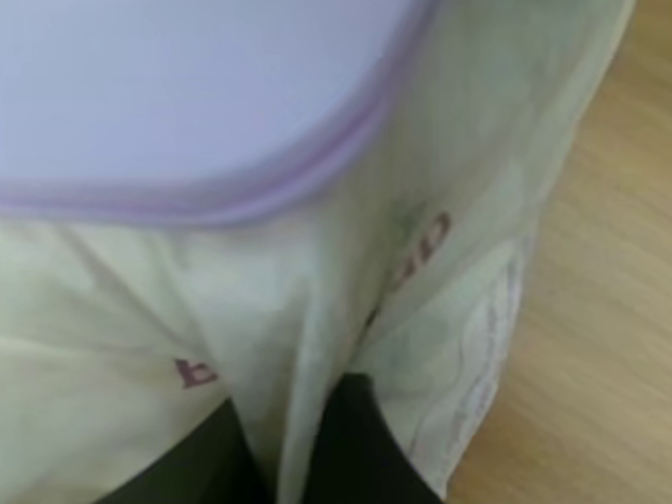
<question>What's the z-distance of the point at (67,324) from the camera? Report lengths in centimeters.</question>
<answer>15.3 cm</answer>
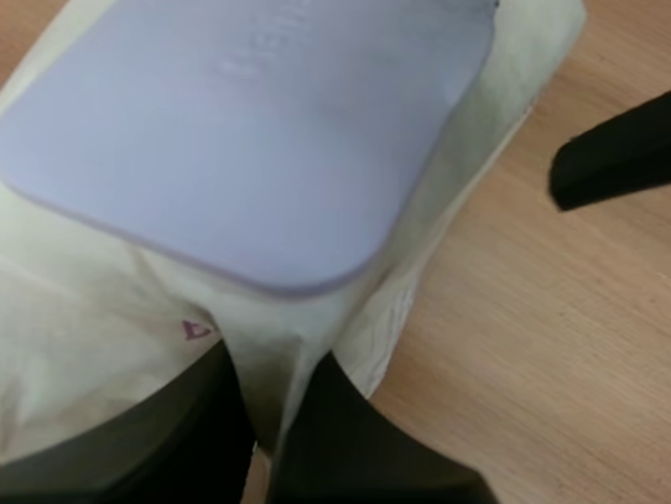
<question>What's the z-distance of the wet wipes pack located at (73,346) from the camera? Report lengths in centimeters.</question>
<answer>15.3 cm</answer>
